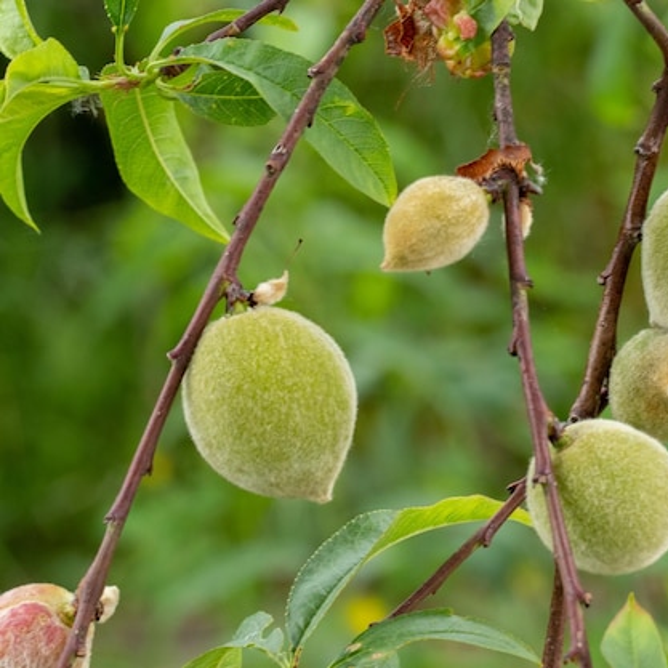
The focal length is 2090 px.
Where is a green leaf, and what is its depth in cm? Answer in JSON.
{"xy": [362, 550], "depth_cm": 37.3}
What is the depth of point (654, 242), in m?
0.381
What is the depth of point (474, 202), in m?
0.376
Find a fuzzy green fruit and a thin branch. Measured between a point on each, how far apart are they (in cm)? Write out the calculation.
Fuzzy green fruit: at (271, 404), depth: about 35.6 cm
Thin branch: at (463, 551), depth: about 35.6 cm
Offset in the image plane: about 4.1 cm
Depth offset = 35.6 - 35.6 = 0.0 cm
Distance = sqrt(offset in the image plane^2 + depth offset^2) = sqrt(4.1^2 + 0.0^2) = 4.1 cm
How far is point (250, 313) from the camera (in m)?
0.361
